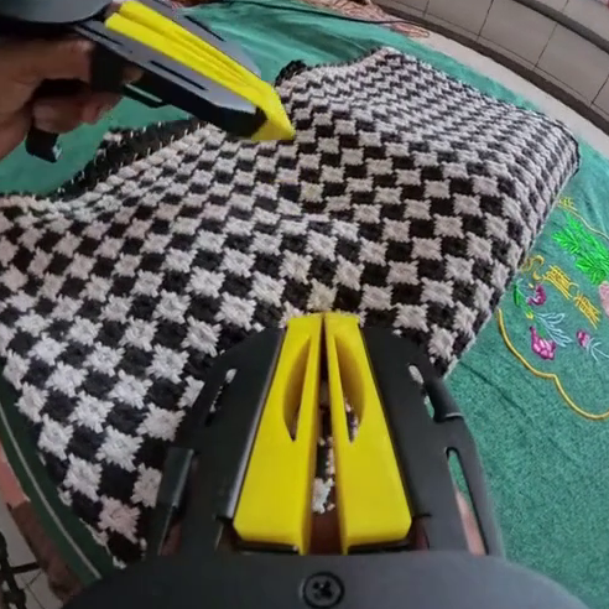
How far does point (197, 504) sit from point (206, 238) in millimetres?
129

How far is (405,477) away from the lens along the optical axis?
66mm

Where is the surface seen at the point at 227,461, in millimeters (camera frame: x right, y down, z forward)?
(-18, 34, 72)

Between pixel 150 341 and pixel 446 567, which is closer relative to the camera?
pixel 446 567

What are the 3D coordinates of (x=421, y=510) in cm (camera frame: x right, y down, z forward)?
(2.3, 4.0, 5.9)

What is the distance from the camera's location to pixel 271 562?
0.154 ft

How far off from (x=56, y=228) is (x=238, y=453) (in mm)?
171

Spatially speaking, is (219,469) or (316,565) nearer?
(316,565)

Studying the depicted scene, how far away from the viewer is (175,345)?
140 mm

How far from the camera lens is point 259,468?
71 millimetres

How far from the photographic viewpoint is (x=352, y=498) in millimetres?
63

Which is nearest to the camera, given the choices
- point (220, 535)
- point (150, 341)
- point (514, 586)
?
point (514, 586)

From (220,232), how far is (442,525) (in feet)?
0.502

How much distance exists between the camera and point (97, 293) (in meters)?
0.149

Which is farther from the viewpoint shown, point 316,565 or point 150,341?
point 150,341

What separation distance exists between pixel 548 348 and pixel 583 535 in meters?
0.122

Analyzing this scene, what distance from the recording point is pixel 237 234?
169mm

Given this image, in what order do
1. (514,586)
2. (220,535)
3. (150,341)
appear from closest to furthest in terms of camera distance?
(514,586) → (220,535) → (150,341)

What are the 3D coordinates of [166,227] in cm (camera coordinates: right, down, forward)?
(-7.1, -4.0, 17.1)

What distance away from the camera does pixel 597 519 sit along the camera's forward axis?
5.34 inches

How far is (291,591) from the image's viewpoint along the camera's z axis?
1.67 inches

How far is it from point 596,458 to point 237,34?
27.62 inches
